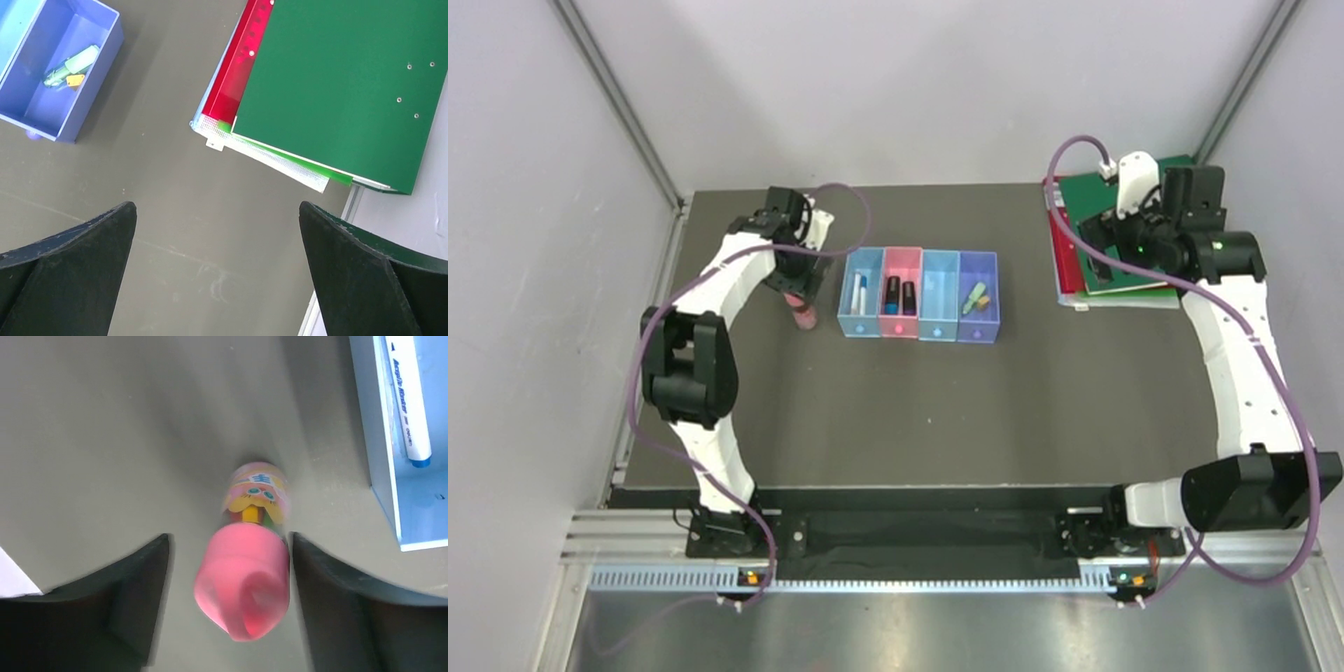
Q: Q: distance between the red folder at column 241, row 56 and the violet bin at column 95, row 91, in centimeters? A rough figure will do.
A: Around 21 cm
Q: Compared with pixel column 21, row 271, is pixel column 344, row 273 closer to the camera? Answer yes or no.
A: No
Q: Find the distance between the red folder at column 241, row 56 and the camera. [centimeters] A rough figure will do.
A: Around 40 cm
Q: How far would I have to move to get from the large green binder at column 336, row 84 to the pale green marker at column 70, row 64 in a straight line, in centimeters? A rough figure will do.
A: Around 37 cm
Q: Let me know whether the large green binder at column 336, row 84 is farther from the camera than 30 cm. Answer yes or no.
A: Yes
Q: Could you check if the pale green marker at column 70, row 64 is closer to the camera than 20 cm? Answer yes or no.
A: No
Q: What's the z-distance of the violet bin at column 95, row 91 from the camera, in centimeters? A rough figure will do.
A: Around 37 cm
